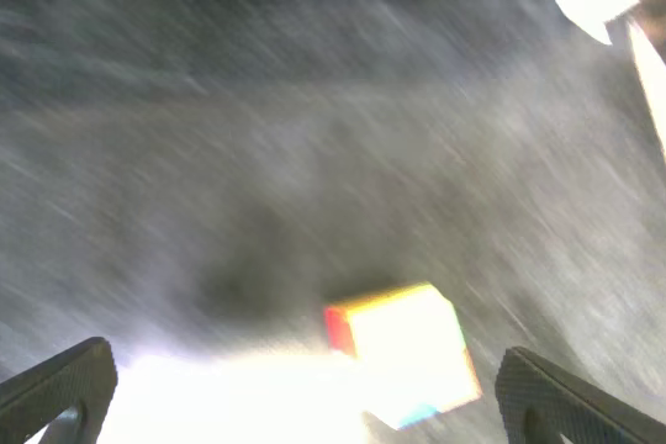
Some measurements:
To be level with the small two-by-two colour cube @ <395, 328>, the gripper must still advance 10 cm.
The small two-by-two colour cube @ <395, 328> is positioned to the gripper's right.
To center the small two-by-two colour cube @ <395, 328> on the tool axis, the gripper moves 5 cm right and 8 cm down.
